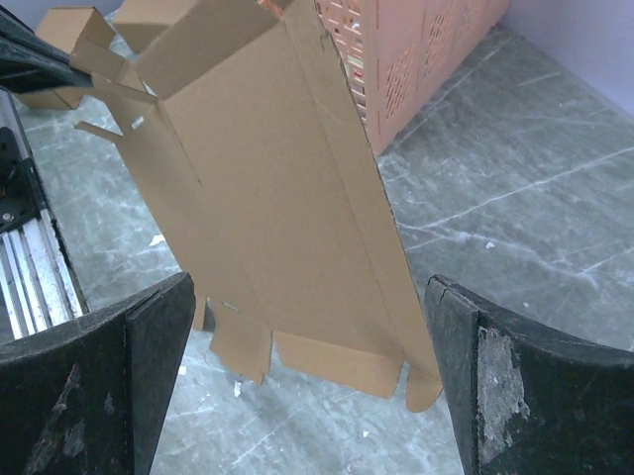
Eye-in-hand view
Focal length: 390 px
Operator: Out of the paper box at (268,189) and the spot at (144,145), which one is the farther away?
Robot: the spot at (144,145)
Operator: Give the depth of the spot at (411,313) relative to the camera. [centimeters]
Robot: 19.8 centimeters
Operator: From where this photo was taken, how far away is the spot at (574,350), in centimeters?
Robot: 7.3 centimeters
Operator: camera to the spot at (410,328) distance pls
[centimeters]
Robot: 20.5 centimeters
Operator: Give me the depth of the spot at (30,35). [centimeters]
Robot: 29.6 centimeters
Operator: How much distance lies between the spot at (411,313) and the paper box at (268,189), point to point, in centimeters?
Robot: 10.8 centimeters
